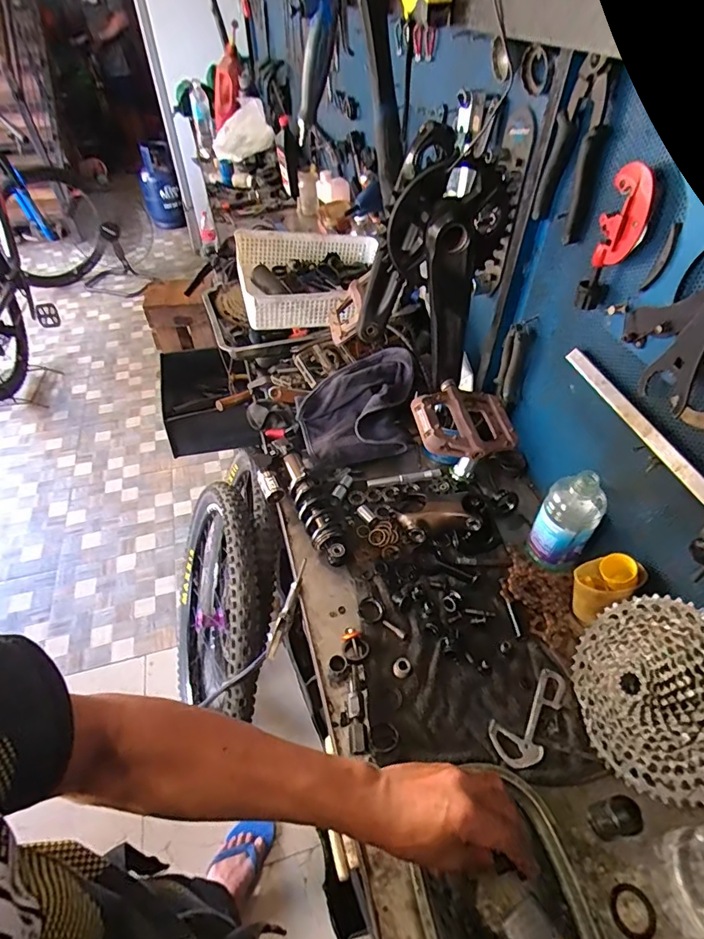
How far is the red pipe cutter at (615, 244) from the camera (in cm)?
52.4
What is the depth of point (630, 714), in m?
0.476
